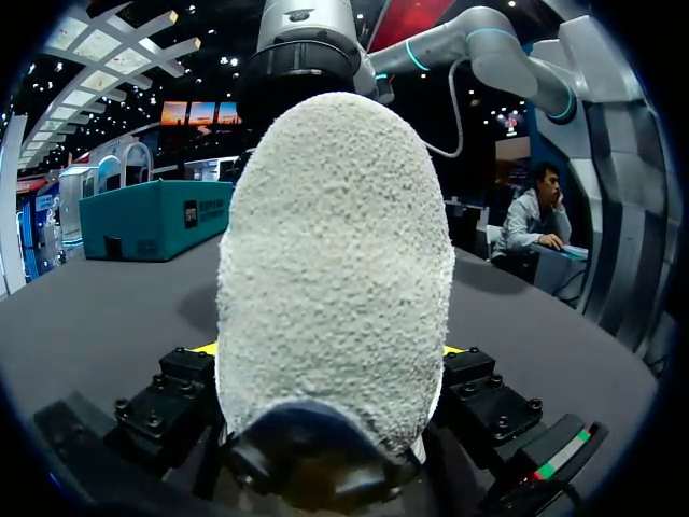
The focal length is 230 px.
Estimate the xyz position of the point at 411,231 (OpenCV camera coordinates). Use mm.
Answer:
(18, -7, 54)

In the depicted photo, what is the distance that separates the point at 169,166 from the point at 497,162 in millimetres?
7440

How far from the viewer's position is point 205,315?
18.4 cm

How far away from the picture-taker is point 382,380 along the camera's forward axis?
1.85 inches

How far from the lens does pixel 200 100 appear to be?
3.831 m

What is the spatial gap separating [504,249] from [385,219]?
1.584 m

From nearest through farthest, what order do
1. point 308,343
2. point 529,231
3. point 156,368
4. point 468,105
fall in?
1. point 308,343
2. point 156,368
3. point 529,231
4. point 468,105

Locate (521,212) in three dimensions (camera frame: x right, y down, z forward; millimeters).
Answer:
(1135, -278, 1041)

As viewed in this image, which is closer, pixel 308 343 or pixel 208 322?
pixel 308 343

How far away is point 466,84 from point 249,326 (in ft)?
18.532

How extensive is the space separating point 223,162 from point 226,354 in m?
5.732

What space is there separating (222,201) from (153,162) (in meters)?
5.788

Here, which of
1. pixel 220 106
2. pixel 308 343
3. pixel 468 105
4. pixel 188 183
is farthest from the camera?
pixel 220 106

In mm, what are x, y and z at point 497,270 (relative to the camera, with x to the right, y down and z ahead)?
(294, 24, 341)

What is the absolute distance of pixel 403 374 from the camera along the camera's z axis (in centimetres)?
4.8

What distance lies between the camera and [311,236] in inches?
2.01

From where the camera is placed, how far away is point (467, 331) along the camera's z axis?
17.4 centimetres

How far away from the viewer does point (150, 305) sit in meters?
0.181

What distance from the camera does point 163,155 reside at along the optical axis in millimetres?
3928

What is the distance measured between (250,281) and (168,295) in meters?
0.237

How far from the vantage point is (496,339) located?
0.155m

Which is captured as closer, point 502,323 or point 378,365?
point 378,365

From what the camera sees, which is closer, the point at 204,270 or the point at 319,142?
the point at 319,142
